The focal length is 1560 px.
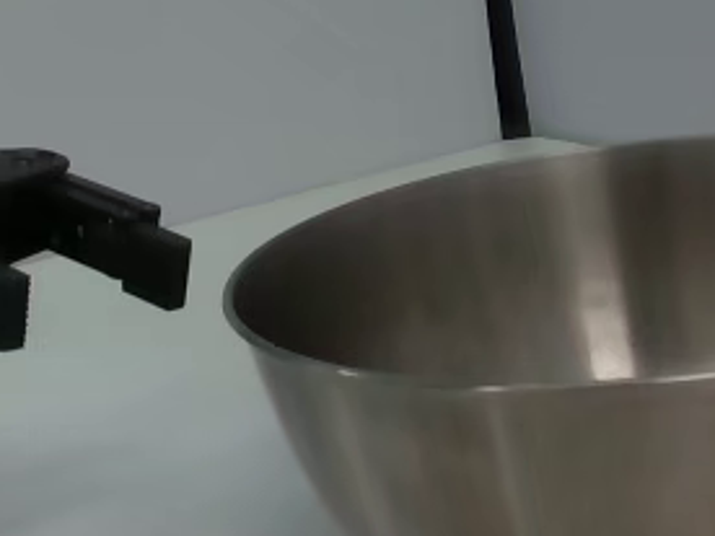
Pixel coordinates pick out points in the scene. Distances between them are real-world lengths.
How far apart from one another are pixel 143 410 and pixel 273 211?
302 millimetres

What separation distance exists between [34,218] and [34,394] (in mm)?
244

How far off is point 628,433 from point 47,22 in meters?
0.569

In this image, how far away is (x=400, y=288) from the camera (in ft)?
1.619

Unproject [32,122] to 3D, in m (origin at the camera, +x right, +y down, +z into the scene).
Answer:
(-0.177, -0.079, 0.842)

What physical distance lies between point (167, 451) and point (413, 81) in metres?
0.425

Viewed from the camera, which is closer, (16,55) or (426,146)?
(16,55)

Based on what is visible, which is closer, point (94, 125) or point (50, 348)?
point (50, 348)

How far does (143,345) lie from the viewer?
0.691 m

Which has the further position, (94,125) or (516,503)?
(94,125)

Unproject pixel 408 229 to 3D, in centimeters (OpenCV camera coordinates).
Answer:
(1.6, -1.2, 50.5)

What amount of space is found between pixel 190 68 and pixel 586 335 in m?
0.427

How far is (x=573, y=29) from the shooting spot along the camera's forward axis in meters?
0.906

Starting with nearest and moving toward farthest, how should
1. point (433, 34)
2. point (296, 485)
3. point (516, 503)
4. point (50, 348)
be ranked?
point (516, 503), point (296, 485), point (50, 348), point (433, 34)

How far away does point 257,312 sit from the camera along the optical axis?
17.32 inches

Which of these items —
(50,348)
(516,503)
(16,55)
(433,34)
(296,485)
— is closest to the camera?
(516,503)

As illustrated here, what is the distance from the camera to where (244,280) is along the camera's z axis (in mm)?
443

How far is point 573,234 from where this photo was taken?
0.510 metres

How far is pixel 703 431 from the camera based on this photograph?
0.335 metres

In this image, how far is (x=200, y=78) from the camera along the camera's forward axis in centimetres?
87.8

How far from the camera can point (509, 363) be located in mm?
494

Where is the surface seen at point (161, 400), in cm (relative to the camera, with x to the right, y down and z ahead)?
(-7.7, 5.2, 61.7)

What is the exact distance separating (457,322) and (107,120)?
16.35 inches
